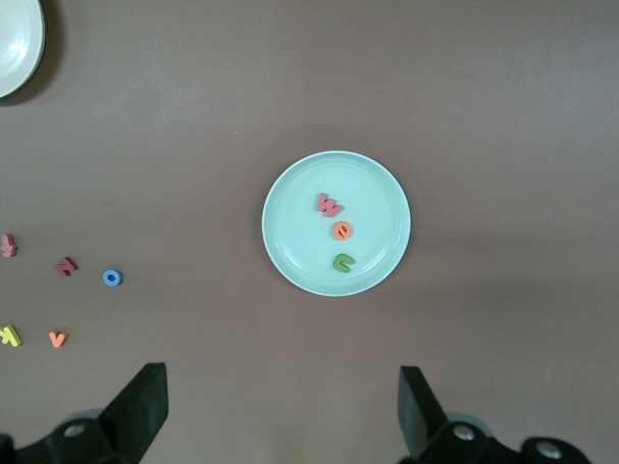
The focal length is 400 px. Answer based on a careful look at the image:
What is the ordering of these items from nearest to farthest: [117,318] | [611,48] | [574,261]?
1. [611,48]
2. [574,261]
3. [117,318]

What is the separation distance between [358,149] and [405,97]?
9.0 centimetres

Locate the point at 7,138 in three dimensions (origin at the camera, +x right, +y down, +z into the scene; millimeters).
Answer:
(-419, -130, 546)

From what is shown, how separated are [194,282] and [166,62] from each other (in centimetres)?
30.5

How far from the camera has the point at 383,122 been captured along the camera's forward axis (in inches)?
20.53

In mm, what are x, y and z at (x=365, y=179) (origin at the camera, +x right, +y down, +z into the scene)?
(75, -70, 530)

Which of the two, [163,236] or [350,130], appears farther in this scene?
[163,236]

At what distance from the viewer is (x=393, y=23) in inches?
19.50

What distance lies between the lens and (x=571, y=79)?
0.501 meters

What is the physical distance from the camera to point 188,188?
551mm

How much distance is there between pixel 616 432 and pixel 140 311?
2.472 ft

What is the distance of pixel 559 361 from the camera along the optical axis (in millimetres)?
582

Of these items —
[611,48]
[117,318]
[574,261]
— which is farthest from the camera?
[117,318]

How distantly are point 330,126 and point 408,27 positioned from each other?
157 millimetres

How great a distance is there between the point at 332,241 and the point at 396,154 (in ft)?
0.478

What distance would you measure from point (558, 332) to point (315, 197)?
1.341ft

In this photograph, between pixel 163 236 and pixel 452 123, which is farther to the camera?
pixel 163 236

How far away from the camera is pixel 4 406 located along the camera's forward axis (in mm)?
638

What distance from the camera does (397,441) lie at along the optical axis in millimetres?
622

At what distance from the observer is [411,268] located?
562 millimetres

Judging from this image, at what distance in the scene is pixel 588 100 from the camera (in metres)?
0.505

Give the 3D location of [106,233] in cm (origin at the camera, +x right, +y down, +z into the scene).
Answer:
(-29.3, 0.1, 56.9)

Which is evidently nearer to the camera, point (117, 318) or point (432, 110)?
point (432, 110)
